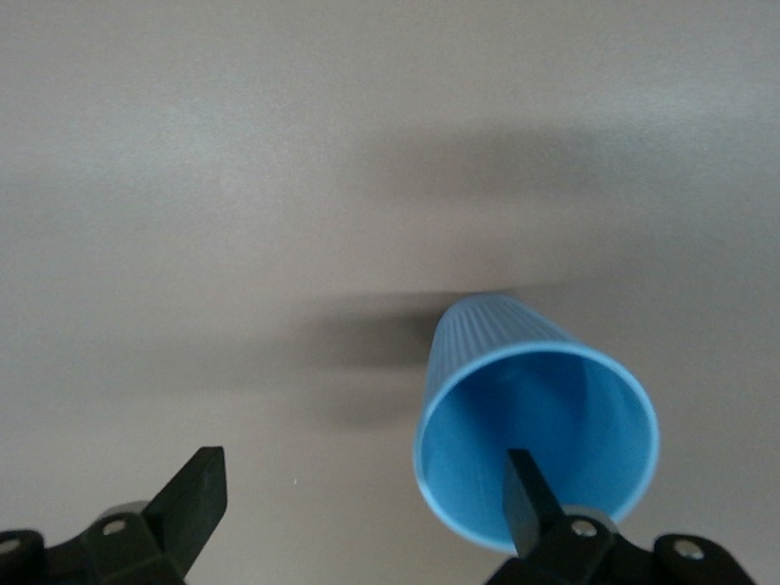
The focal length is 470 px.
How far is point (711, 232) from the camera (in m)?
0.238
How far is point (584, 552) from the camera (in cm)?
9.6
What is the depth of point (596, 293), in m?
0.247
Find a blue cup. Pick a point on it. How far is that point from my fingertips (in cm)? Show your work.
Where the fingertips would meet: at (364, 476), depth ~ 16.4 cm
Blue cup: at (513, 383), depth ~ 25.7 cm
Forward = object depth - fingertip depth = 25.7 - 16.4 = 9.3 cm
Right of the fingertips ~ 7.6 cm
Down from the fingertips ~ -1.6 cm
Straight-line distance = sqrt(forward**2 + right**2 + down**2) = sqrt(9.3**2 + 7.6**2 + (-1.6)**2) = 12.1 cm
